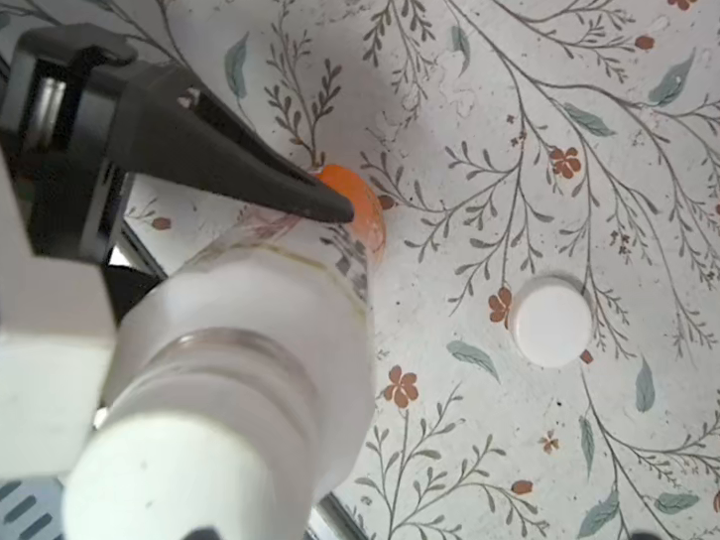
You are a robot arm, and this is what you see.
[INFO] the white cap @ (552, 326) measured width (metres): 0.039
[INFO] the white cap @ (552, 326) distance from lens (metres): 0.322
